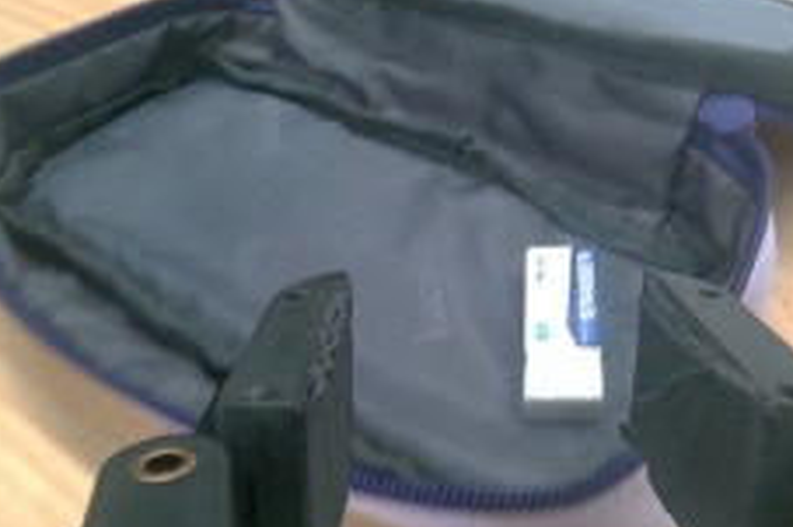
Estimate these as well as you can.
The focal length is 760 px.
Once the photo is flipped left to right, which side of the frame holds the small white eraser @ column 564, row 333, right or left? -> left
Was the camera aimed too far right to have the small white eraser @ column 564, row 333 centred? -> no
